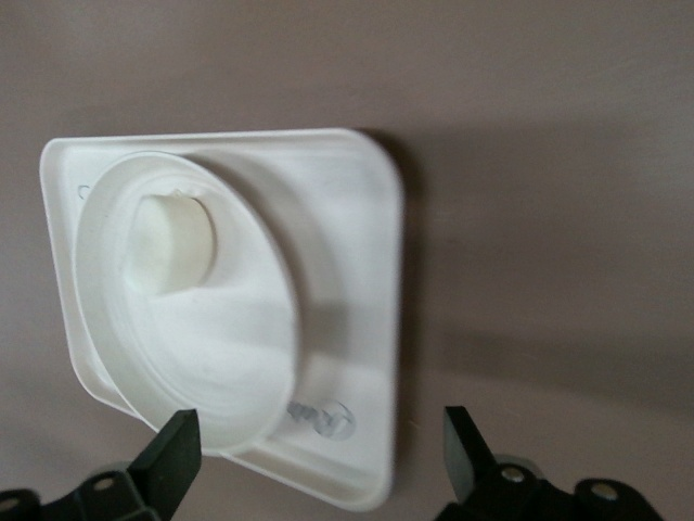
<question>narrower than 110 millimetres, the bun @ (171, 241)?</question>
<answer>Yes.</answer>
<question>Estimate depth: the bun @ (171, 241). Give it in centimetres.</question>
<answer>24.5</answer>
